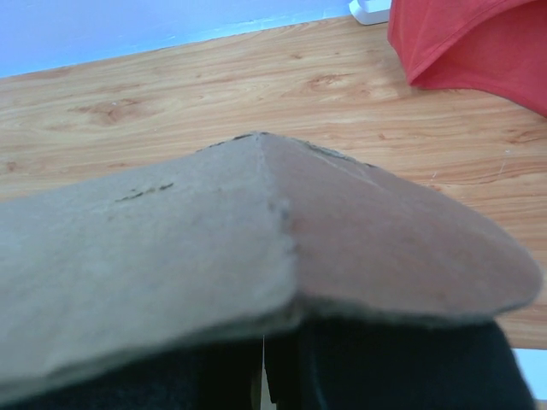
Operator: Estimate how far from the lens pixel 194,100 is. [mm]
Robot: 471 mm
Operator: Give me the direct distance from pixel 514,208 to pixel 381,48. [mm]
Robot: 275 mm
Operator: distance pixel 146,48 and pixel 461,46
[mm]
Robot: 494 mm
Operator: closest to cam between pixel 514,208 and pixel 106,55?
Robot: Pixel 514,208
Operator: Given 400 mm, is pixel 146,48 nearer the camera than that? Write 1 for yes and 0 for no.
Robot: 0
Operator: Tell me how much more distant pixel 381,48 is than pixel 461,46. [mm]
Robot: 116 mm
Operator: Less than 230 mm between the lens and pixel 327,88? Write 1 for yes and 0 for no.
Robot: 0
